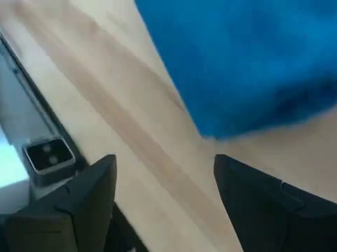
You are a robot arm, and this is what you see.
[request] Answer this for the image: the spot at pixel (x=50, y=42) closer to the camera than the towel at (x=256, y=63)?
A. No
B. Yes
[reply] A.
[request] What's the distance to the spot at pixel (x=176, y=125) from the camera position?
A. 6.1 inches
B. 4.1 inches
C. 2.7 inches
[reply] A.
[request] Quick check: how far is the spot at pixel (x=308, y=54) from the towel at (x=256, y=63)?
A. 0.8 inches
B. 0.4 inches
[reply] A.
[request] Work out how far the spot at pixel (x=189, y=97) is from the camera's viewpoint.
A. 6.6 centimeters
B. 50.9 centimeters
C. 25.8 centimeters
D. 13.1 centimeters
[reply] D.
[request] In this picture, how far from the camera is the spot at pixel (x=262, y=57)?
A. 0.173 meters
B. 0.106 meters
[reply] B.
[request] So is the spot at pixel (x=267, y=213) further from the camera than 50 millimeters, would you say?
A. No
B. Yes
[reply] B.
